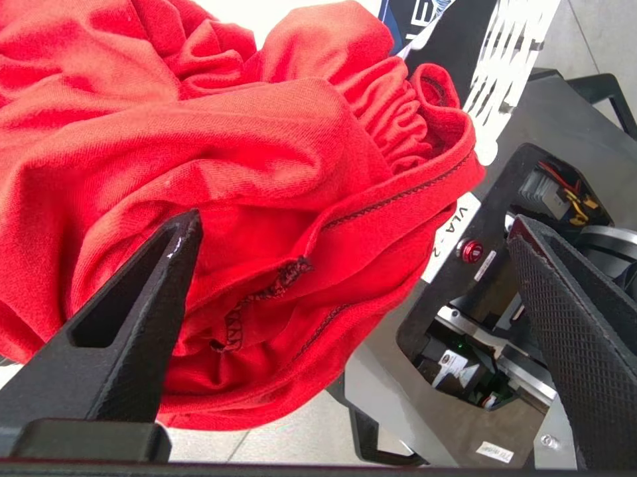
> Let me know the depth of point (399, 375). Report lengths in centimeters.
about 47.9 cm
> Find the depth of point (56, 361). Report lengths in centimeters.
about 7.3 cm
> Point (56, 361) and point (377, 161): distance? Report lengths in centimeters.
about 11.3 cm
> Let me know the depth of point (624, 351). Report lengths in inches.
about 3.0 in
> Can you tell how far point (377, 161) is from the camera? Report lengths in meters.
about 0.152 m
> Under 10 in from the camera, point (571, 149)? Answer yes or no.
no
